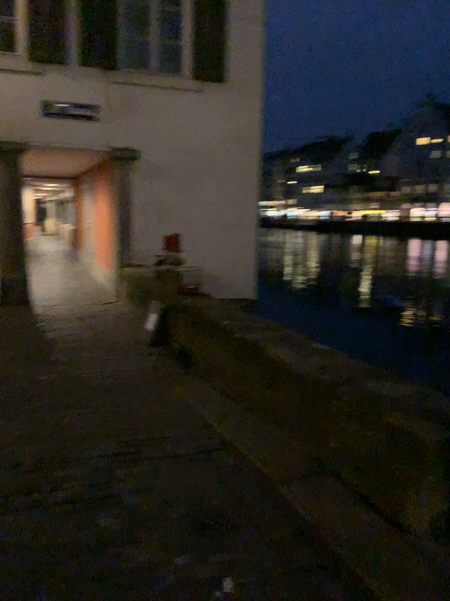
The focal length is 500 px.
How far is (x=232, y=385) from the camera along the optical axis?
3898mm

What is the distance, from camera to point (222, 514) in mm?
2336

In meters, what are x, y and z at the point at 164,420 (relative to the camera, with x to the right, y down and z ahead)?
(-0.41, 0.87, 3.41)

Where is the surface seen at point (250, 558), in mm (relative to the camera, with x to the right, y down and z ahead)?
(109, 1082, 2027)

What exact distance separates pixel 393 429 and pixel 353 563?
58 centimetres

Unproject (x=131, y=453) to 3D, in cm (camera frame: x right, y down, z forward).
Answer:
(-54, 93, 290)

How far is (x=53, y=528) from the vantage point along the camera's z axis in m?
2.13

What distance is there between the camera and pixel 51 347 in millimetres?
4969

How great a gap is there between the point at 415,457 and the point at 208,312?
263 cm

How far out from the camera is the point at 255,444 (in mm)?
2980

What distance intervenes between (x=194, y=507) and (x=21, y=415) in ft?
5.09

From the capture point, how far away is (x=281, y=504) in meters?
2.41

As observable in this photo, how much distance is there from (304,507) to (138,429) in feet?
4.30

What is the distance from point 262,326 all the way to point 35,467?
1879 millimetres

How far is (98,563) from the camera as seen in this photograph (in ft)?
6.33

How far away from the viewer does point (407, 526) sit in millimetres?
2098

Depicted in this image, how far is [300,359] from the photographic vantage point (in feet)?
10.1
